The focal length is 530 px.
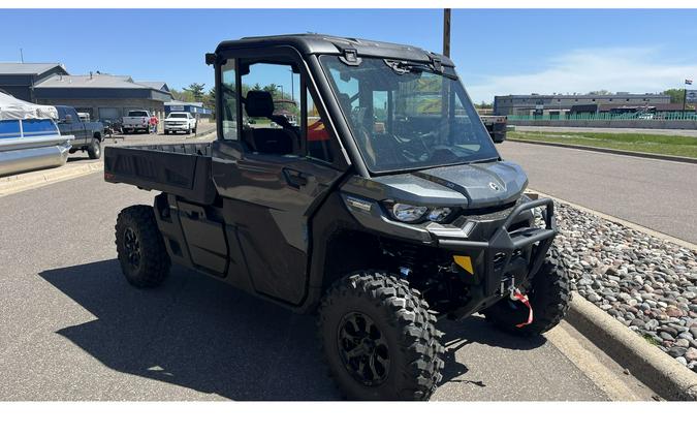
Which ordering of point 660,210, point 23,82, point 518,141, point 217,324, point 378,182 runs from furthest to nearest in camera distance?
1. point 23,82
2. point 518,141
3. point 660,210
4. point 217,324
5. point 378,182

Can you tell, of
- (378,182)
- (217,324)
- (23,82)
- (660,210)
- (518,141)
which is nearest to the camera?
(378,182)

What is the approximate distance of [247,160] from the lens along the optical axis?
3928 mm

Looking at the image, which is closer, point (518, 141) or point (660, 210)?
point (660, 210)

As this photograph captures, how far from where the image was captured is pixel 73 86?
180ft

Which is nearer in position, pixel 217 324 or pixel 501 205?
pixel 501 205

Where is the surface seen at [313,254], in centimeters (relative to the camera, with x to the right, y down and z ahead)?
(-23, 25, 352)

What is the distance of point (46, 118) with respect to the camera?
16.8 meters

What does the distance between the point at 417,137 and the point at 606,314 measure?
2311 millimetres

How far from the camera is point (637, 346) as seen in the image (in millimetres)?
3859

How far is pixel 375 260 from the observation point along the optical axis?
11.9 ft

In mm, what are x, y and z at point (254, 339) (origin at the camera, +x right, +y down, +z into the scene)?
(-758, 978, 4238)

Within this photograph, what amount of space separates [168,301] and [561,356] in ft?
11.6

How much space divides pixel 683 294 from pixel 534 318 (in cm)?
180

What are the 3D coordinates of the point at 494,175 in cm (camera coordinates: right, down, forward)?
(96, -28, 347)

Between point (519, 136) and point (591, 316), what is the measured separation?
31211mm

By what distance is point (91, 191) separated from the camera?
12227 millimetres

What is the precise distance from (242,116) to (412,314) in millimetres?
2075

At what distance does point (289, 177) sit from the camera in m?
3.58

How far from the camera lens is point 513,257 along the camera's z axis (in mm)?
3496

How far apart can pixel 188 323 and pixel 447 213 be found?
260cm

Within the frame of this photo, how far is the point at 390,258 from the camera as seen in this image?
3580 mm

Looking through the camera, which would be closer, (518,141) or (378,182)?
(378,182)
